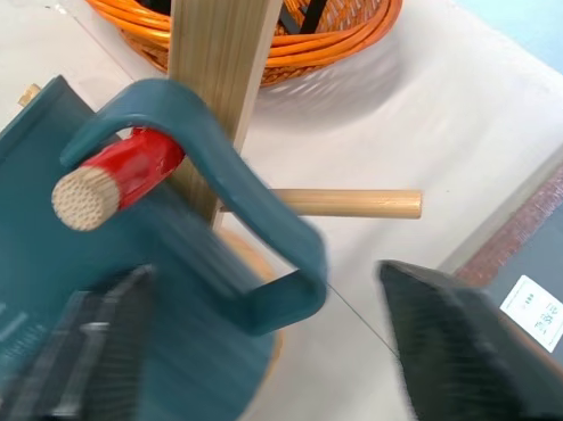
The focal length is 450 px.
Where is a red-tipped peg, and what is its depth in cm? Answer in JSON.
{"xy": [112, 176], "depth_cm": 8.0}
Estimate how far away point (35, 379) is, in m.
0.063
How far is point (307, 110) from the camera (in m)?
0.346
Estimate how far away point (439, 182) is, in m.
0.329
